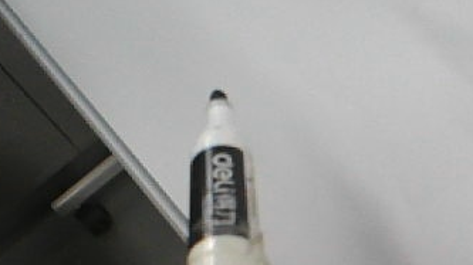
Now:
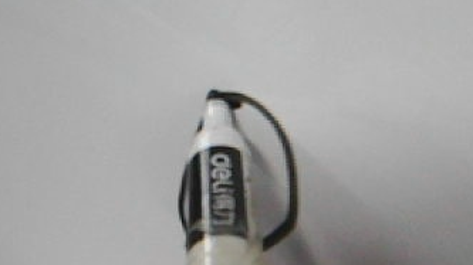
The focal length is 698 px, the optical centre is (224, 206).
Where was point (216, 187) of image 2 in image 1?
moved
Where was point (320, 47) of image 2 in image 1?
out of view
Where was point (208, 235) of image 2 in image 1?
moved
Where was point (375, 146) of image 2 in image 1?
out of view
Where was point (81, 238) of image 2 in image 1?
out of view
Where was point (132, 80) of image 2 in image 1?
out of view
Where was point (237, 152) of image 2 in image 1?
moved
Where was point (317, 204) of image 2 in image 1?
out of view
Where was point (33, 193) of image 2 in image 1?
out of view
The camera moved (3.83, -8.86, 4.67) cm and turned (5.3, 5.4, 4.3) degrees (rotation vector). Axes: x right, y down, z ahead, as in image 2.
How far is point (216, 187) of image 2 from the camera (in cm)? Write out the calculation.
Match in image 1: it moved, so can't triangulate
Estimated depth ≈ 14.9 cm
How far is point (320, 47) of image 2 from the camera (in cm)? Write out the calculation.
Match in image 1: out of view, so can't triangulate
Estimated depth ≈ 15.3 cm
